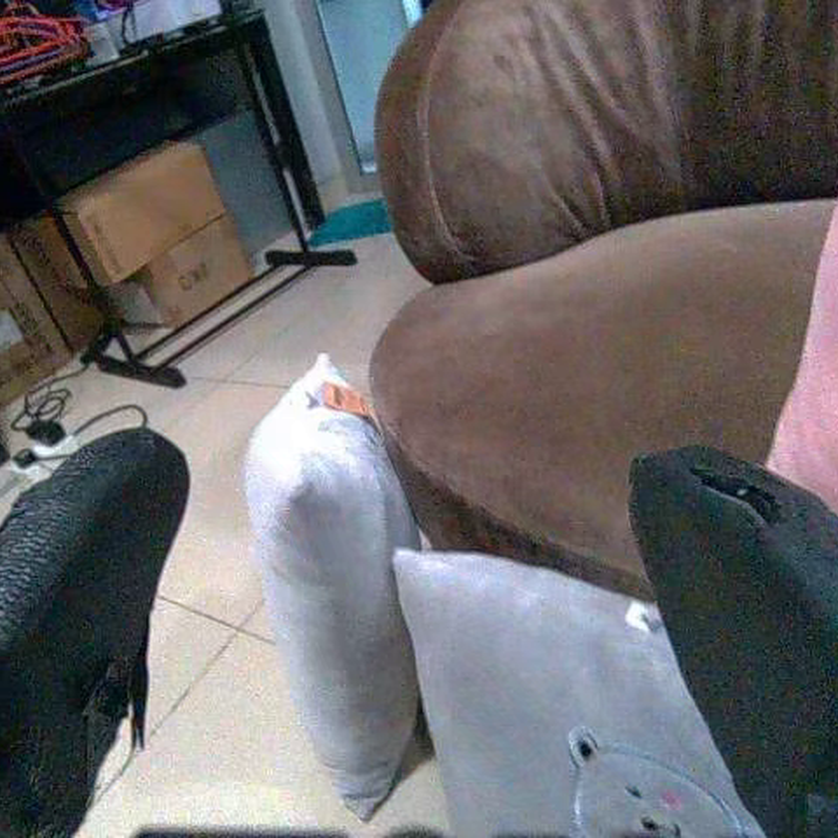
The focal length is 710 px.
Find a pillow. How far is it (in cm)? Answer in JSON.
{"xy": [329, 505], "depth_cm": 56.6}
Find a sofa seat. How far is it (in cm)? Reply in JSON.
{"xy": [526, 379], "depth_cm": 54.4}
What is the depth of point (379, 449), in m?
0.667
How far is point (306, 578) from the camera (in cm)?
59.9
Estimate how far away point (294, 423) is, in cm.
65.1
